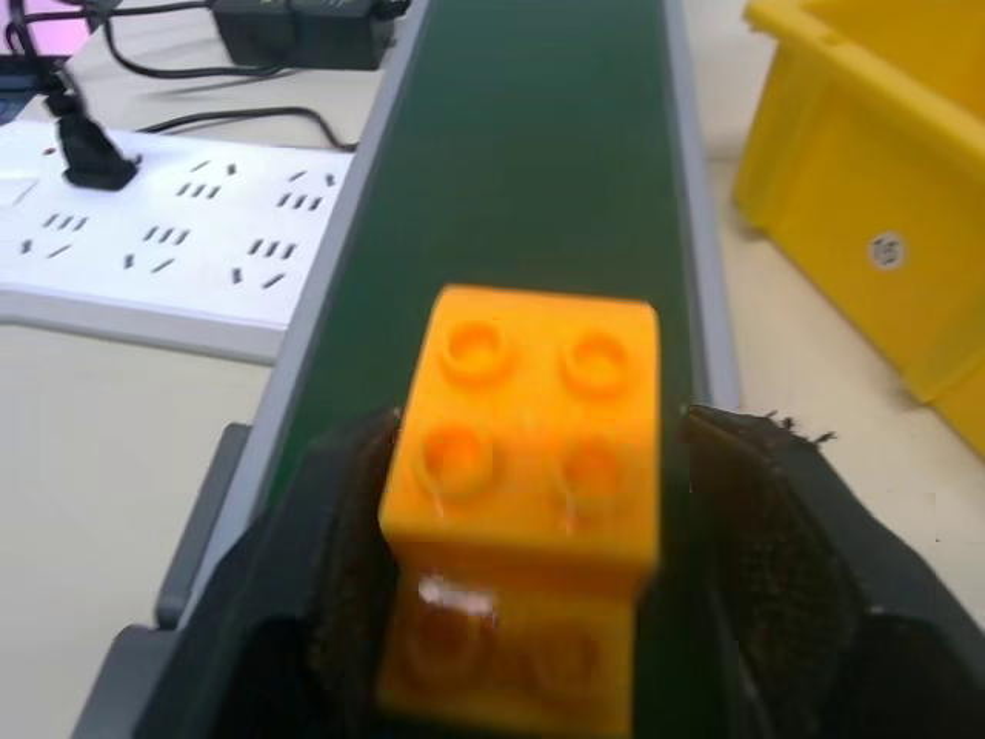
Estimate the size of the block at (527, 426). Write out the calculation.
Actual size ≈ 4.2 cm
Edge pixels: (514, 588), (539, 295)
Size in the image = √((539 − 514)² + (588 − 295)²) = 294 px
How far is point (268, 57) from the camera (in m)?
0.34
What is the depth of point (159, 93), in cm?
33.6
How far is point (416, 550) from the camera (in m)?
0.08
